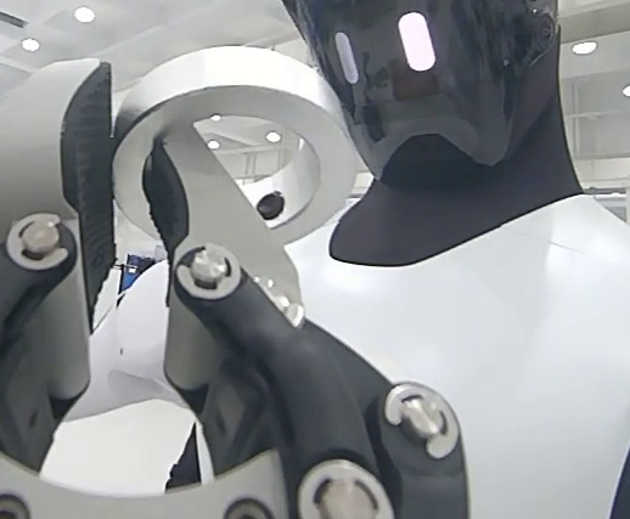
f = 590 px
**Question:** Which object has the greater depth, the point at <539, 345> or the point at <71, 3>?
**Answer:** the point at <71, 3>

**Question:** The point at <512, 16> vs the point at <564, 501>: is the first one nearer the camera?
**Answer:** no

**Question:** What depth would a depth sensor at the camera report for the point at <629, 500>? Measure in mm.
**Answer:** ~300 mm

